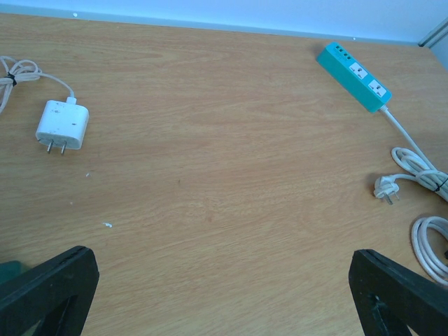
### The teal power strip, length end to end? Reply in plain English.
Roughly 154 mm at its longest.

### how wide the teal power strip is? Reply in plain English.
It's about 55 mm across.

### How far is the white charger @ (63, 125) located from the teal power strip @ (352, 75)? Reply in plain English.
Somewhere around 494 mm.

